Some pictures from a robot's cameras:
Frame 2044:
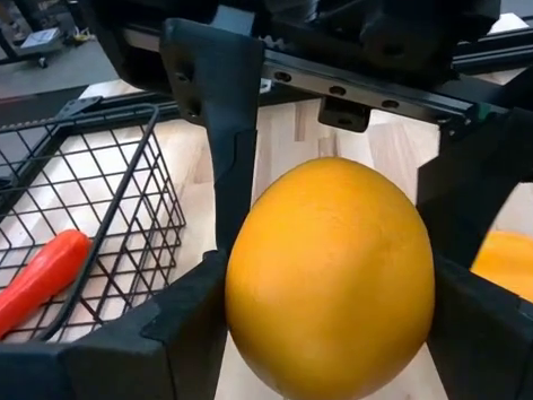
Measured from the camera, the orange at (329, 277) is 7.6 centimetres away.
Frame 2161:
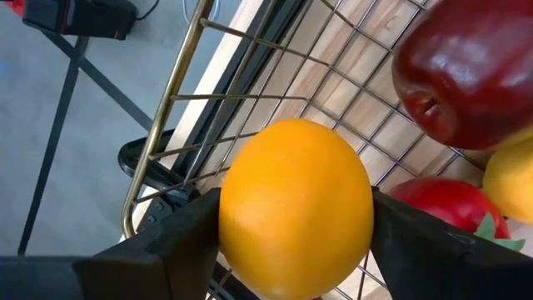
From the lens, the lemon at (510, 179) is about 13.9 centimetres away.
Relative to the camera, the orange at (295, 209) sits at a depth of 7.7 centimetres.
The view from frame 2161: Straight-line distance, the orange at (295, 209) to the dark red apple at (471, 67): 9.2 centimetres.
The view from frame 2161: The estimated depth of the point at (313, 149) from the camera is 8.5 centimetres.
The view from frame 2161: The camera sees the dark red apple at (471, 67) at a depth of 10.5 centimetres.
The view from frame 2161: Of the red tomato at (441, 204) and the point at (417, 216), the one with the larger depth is the red tomato at (441, 204).
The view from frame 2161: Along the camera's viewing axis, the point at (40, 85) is 149.1 centimetres out.
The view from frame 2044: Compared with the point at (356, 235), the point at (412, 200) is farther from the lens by 25.9 centimetres.
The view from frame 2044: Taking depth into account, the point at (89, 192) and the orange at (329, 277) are 45.2 centimetres apart.
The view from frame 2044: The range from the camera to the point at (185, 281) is 8.5 centimetres.
